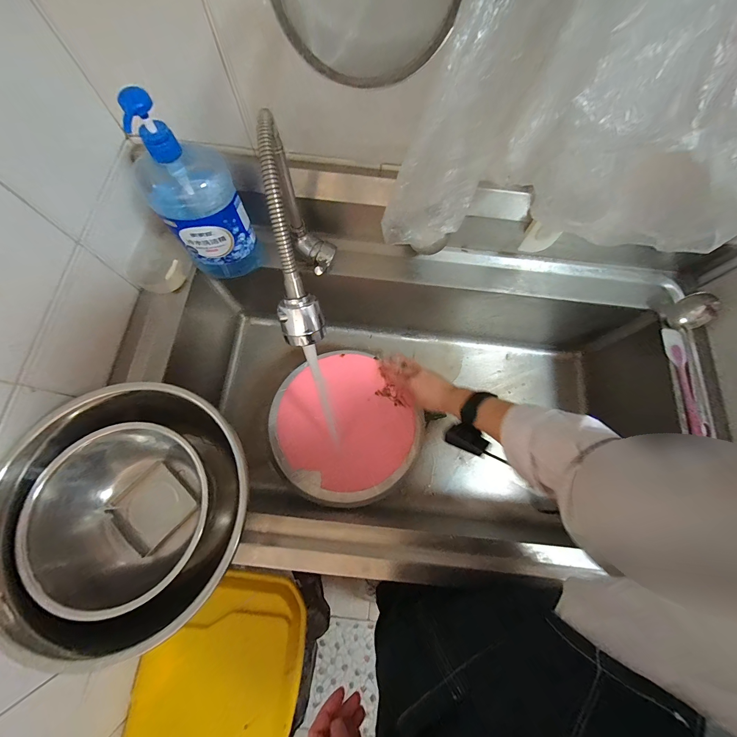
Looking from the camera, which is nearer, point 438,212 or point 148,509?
point 438,212

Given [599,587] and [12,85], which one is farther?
[12,85]

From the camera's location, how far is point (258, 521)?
459mm

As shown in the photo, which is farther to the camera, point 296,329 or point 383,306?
point 383,306

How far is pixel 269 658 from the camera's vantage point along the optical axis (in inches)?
26.35

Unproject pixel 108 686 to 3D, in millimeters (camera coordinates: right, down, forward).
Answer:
(-480, 588, 580)

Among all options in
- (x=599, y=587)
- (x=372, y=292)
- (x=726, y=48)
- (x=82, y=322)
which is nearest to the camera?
(x=726, y=48)

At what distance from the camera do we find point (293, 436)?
1.883 feet

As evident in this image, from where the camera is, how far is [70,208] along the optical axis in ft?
1.356

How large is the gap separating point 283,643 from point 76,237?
838 mm

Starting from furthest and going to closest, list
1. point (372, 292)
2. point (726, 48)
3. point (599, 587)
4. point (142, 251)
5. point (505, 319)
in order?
point (372, 292) → point (505, 319) → point (142, 251) → point (599, 587) → point (726, 48)

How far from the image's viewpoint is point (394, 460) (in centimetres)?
57.8

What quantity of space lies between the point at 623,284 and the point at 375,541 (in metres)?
0.626

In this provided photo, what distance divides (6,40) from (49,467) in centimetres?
46.1

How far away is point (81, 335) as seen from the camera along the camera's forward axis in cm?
44.9

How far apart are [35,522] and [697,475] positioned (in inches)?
26.78

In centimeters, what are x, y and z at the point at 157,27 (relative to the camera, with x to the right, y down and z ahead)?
(-25.7, -41.5, 38.3)

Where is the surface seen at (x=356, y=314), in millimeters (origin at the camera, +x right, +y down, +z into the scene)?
(-35, -154, 891)

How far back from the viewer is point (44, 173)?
0.377 m

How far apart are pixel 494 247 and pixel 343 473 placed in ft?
1.641

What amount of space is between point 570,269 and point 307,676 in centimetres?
101.5

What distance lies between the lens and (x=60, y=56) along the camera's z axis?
14.89 inches

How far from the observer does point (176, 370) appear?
1.787 feet
